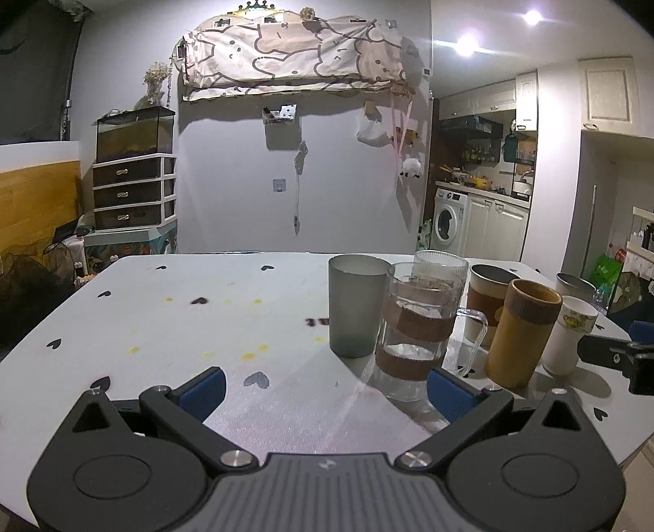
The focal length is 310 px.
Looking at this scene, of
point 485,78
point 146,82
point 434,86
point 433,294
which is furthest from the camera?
point 434,86

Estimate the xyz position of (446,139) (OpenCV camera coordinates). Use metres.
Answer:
(1.373, -1.849, 3.001)

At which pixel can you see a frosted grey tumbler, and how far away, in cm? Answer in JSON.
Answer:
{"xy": [355, 305], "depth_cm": 33.5}

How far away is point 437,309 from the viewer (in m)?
0.255

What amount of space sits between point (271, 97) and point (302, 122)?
17.1 cm

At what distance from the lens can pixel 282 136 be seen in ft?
3.686

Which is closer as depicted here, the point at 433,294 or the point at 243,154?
the point at 433,294

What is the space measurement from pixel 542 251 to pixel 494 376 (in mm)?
1883

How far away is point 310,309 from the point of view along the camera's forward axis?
48.1cm

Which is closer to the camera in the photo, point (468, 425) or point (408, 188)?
point (468, 425)

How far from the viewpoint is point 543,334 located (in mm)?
276

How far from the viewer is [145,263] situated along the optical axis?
63.8cm

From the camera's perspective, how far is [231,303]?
481 millimetres

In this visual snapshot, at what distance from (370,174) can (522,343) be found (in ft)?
3.659

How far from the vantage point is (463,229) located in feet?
8.683

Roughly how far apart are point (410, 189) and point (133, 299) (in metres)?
1.192

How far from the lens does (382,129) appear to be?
45.15 inches

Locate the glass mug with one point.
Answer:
[416, 327]

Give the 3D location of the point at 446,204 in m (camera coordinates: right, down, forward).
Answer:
(1.230, -0.991, 2.885)
